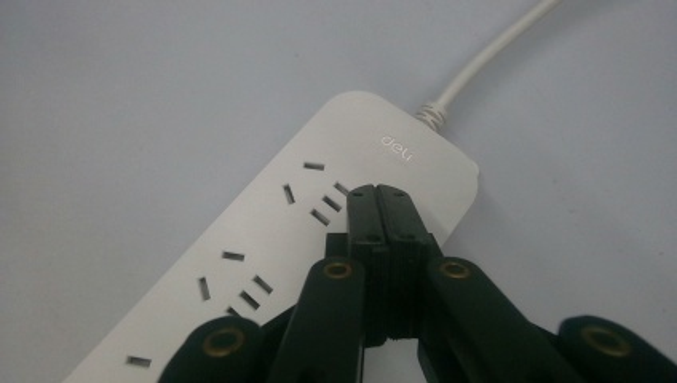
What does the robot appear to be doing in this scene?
The gripper seems to be reaching toward a power strip, perhaps to handle it or something at its sockets.
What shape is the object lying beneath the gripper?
It is a long rectangle with rounded corners.
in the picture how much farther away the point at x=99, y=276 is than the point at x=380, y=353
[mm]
23 mm
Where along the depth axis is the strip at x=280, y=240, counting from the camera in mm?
120 mm
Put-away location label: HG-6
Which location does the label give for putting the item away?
The label gives the location HG-6.
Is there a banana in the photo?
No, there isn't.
